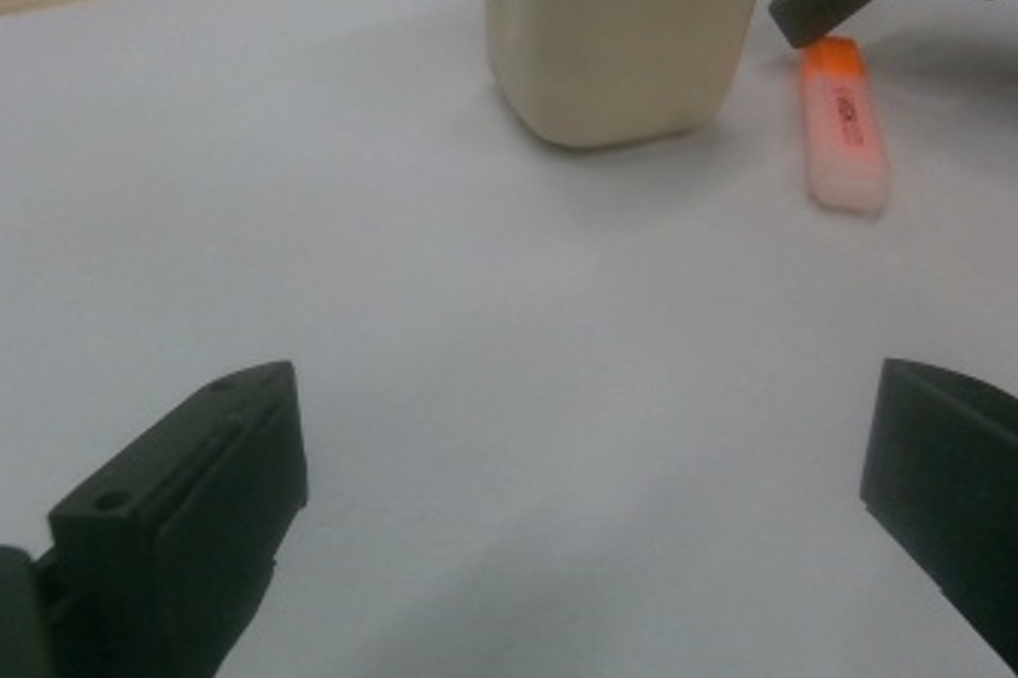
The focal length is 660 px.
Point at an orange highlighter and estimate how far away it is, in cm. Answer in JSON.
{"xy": [849, 165], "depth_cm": 22.1}
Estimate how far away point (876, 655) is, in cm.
13.1
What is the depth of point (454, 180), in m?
0.233
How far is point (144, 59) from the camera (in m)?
0.289
